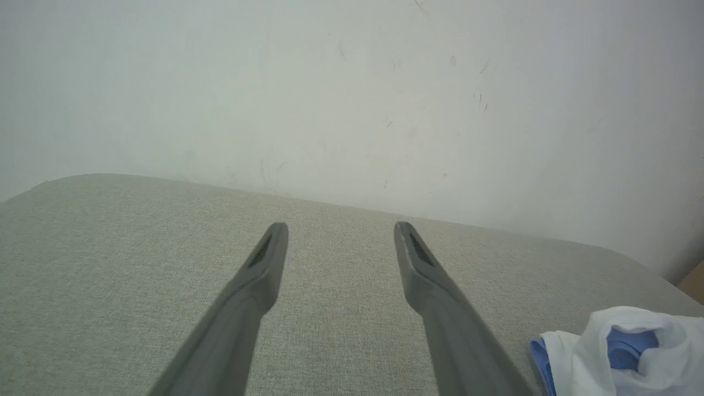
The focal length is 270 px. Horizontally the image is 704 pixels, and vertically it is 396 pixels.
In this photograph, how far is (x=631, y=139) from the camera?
0.577 metres

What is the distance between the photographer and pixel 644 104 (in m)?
0.537

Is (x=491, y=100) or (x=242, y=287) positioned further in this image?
(x=491, y=100)

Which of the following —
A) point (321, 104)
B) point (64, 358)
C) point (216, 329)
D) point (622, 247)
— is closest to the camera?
point (216, 329)

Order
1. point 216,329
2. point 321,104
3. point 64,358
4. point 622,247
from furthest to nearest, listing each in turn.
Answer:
point 622,247
point 321,104
point 64,358
point 216,329

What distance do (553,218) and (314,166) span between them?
23.83 inches

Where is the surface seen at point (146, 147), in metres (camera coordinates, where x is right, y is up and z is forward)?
(-0.406, 0.087, 0.530)

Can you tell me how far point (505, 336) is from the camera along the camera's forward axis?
245 millimetres

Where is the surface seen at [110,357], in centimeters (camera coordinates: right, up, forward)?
(-15.8, -11.0, 16.9)

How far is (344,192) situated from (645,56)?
65.3 centimetres

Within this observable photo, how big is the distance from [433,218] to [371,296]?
0.421m

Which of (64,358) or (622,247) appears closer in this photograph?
(64,358)

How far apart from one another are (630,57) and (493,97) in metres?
0.281

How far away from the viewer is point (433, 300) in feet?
0.225

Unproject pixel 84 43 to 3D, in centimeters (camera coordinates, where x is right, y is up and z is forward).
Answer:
(-44.5, 24.8, 42.7)

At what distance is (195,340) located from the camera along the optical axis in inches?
2.27

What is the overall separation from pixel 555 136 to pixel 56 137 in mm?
1009

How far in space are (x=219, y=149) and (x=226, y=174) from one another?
0.057 m

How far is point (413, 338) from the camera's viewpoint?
0.225 meters

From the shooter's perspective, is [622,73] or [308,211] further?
[622,73]

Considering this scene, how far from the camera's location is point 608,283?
0.358 m

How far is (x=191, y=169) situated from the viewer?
559 millimetres

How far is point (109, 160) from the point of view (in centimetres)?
53.6
